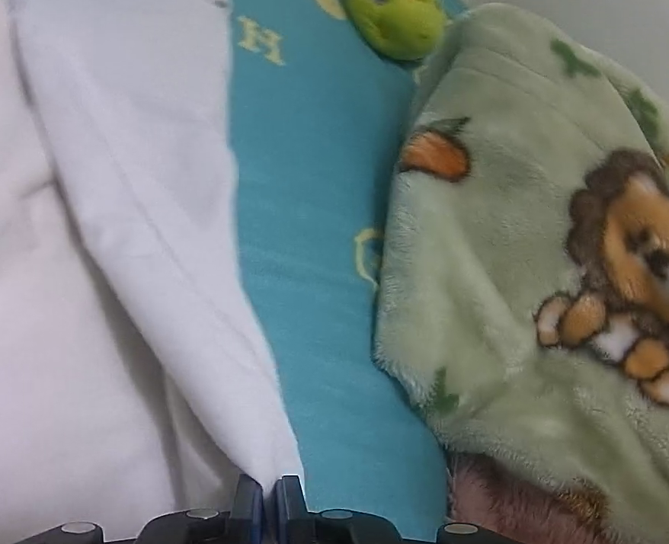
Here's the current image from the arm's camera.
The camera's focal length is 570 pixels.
> How far is the green plush toy near 394,13 from where the picture was taken?
about 60.0 cm
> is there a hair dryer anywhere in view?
no, there isn't one
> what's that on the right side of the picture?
it's a fuzzy light green blanket with a cartoon lion on it.
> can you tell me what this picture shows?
a gripper is at the edge of some white fabric lying on a teal sheet, with a fuzzy green cartoon-print blanket on the right and a small green object at the top.
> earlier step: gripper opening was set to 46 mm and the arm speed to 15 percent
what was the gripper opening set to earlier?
46 mm
